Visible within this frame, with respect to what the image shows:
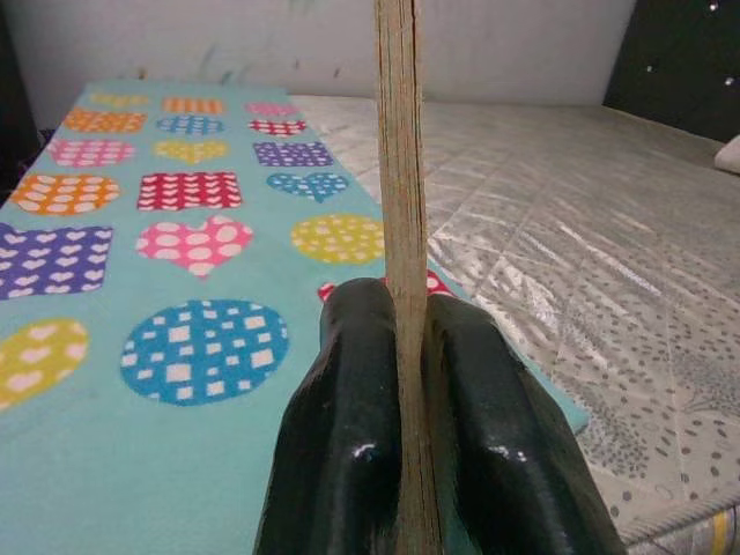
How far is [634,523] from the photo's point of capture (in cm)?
28.6

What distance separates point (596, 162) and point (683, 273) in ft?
1.709

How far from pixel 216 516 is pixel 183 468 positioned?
0.138 feet

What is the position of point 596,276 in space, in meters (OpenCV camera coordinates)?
(0.266, 0.000, 0.565)

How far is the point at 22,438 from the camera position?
0.966ft

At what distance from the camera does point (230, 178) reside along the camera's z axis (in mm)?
714

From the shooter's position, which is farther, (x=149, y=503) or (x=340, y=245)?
(x=340, y=245)

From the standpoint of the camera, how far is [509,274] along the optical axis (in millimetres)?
549

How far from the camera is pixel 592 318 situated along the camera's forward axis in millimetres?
486

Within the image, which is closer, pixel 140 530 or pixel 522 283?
pixel 140 530

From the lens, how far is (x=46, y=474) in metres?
0.274

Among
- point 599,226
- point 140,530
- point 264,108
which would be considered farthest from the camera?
point 264,108

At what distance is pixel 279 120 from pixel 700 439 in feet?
3.128

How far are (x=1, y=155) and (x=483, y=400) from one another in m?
1.224

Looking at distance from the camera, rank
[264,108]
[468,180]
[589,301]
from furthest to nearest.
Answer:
[264,108]
[468,180]
[589,301]

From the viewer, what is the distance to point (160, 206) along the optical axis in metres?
0.608

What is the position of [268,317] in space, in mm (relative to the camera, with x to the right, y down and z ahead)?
(-96, 37, 428)

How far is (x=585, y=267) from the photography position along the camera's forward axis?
1.915 ft

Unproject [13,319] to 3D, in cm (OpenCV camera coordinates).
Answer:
(-30.1, 3.5, 39.1)

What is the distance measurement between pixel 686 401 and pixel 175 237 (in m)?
0.532

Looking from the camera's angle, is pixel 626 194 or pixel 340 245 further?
pixel 626 194

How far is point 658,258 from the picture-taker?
2.062ft

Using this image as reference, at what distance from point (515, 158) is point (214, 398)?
0.840 meters
